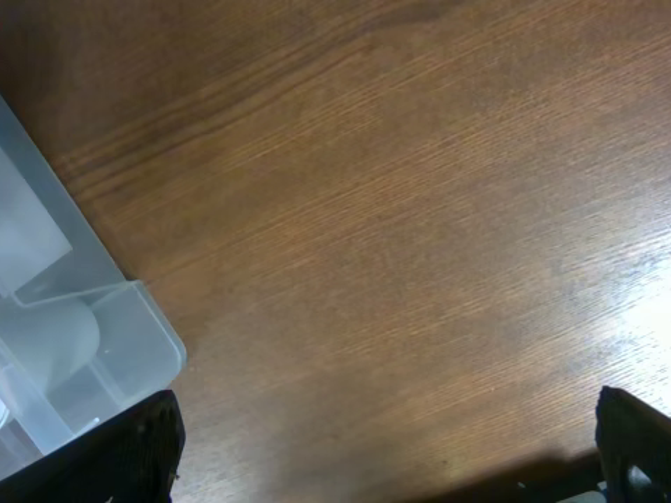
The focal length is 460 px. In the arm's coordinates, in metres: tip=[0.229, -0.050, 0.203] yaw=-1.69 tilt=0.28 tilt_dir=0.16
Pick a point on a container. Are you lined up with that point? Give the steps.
Container: pixel (34, 284)
Where the gripper would land: (405, 251)
Error right in the picture ~ -0.270 m
Error up in the picture ~ -0.028 m
Picture right, in the arm's axes = (cos(yaw), sin(yaw)) = (cos(-1.69), sin(-1.69)) = (-0.119, -0.993)
Picture up, in the arm's axes = (-sin(yaw), cos(yaw)) = (0.993, -0.119)
Move = error right * picture right + error up * picture up = -0.270 * (-0.119, -0.993) + (-0.028) * (0.993, -0.119) = (0.004, 0.271) m
New position = tip + move = (0.229, -0.050) + (0.004, 0.271) = (0.233, 0.221) m
Length of the move = sqrt(0.004**2 + 0.271**2) = 0.271 m
Lined up (within 0.02 m)? 0.271 >= 0.02, so no
